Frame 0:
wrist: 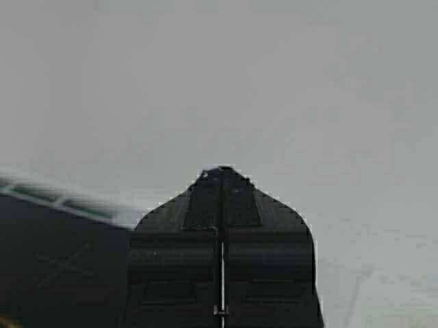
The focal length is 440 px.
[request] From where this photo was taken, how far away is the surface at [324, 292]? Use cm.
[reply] 62.2
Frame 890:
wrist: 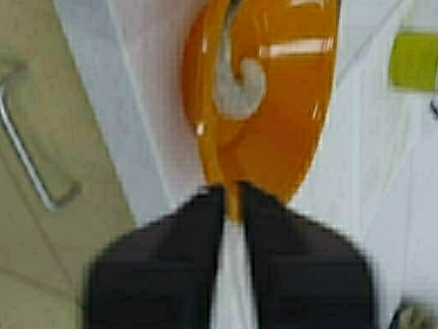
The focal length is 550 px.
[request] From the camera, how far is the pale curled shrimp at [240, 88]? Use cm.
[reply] 32.5
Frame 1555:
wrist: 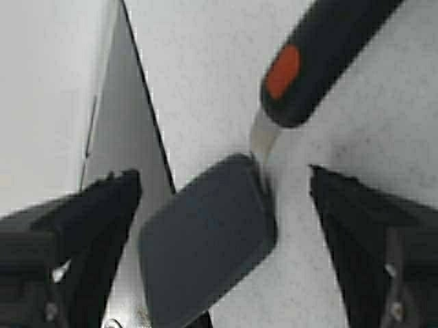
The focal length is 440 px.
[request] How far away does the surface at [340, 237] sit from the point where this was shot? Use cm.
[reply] 11.2
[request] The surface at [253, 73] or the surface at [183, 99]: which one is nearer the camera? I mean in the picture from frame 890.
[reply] surface at [183, 99]
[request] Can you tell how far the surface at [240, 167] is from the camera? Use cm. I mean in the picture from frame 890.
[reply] 34.2
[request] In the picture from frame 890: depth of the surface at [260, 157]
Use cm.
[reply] 35.5
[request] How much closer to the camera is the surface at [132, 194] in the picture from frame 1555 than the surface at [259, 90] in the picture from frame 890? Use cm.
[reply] 22.5
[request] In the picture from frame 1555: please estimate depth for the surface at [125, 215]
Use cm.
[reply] 11.4
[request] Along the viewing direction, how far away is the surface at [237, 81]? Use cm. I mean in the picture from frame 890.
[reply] 33.2
